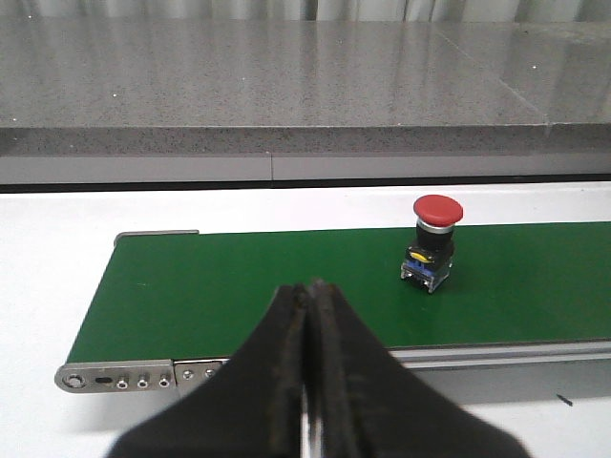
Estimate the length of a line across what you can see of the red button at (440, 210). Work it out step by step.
True span ≈ 3.6 cm
Edge pixels: (414, 210), (462, 210)
Apparent span = 462 − 414 = 48 px
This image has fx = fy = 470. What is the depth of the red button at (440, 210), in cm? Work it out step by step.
Depth = focal length × true span ÷ apparent span = 470 × 3.6 ÷ 48 = 35.2 cm
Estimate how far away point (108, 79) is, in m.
0.744
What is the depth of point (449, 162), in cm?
66.2
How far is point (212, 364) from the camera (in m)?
0.336
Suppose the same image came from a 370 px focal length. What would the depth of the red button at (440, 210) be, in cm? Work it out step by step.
Depth = focal length × true span ÷ apparent span = 370 × 3.6 ÷ 48 = 27.8 cm
